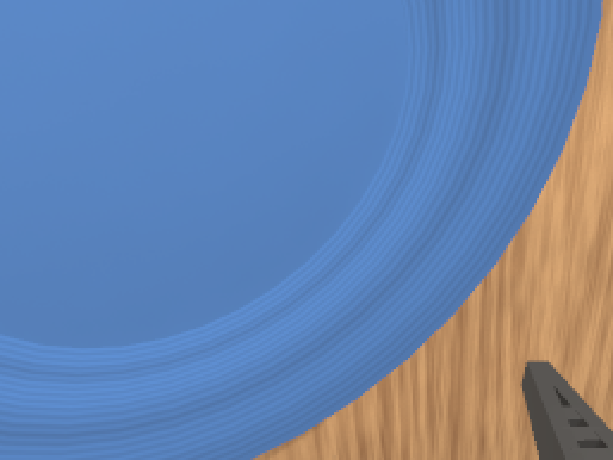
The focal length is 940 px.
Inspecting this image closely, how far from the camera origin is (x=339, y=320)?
0.271m

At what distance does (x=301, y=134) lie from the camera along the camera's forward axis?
0.234 m

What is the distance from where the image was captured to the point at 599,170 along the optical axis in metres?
0.304

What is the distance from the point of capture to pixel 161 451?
26.4cm
